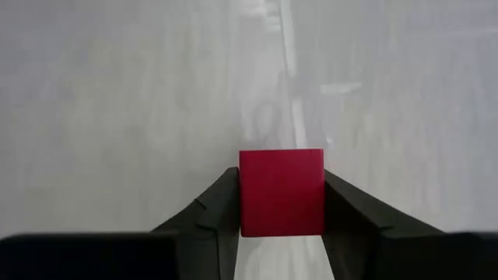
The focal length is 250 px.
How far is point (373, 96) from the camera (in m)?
0.182
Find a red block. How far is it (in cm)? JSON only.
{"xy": [282, 174], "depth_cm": 8.7}
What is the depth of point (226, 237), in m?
0.076
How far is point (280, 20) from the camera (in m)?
0.186
